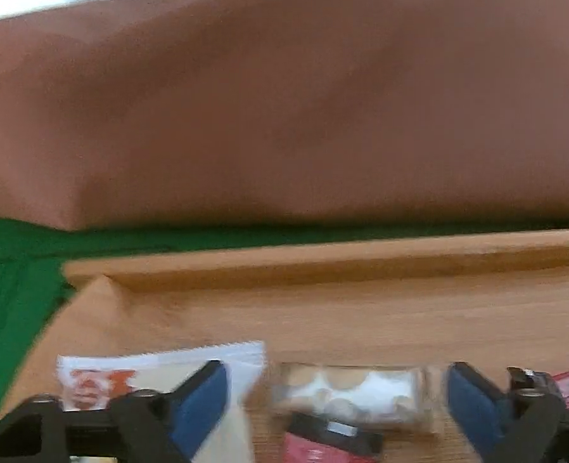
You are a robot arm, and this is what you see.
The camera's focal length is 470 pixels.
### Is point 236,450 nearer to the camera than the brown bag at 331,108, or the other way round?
Closer: point 236,450

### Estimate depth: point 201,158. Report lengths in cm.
That's 27.3 centimetres.

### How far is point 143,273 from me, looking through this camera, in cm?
Estimated at 23.6 centimetres.

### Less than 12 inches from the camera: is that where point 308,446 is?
yes

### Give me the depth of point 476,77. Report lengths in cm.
That's 26.3 centimetres.

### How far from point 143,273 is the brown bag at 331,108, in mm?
Just about 139 millimetres.

